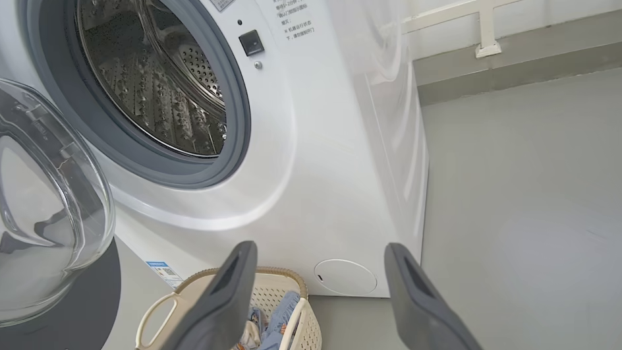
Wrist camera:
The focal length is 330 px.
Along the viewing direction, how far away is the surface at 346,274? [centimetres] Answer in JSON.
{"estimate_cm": 52.1}
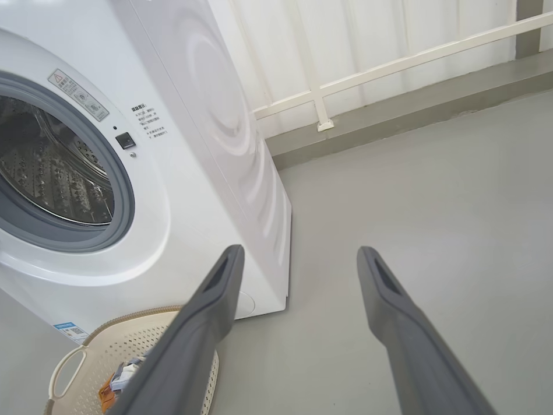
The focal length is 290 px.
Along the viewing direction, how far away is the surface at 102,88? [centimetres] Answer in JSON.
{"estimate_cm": 37.3}
